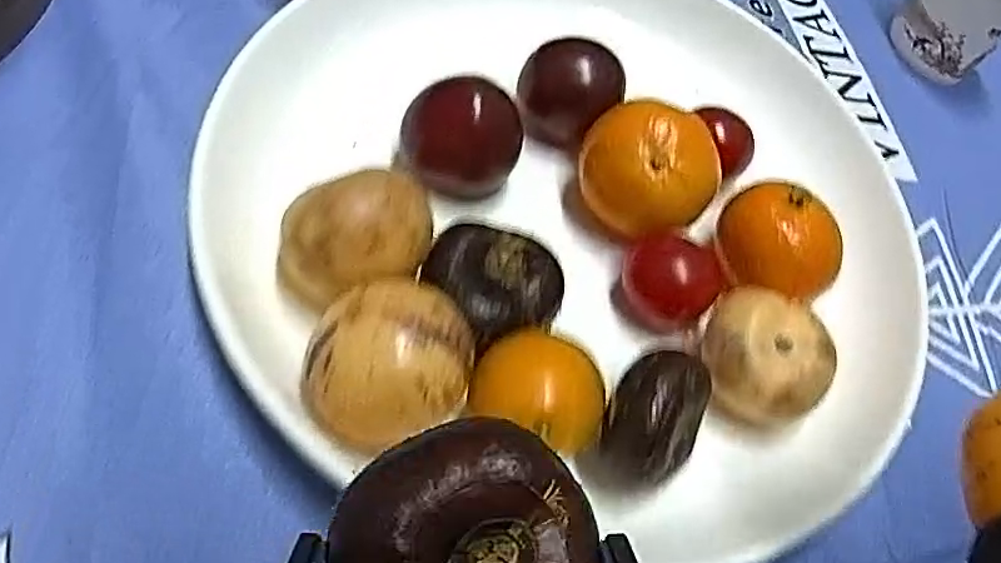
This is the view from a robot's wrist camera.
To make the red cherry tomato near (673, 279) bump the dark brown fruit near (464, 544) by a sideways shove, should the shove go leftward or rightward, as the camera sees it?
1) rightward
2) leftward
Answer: 2) leftward
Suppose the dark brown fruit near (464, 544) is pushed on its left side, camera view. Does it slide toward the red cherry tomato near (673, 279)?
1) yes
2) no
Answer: 1) yes
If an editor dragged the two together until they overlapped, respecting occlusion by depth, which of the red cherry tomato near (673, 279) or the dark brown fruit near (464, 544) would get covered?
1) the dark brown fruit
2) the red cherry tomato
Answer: 2) the red cherry tomato
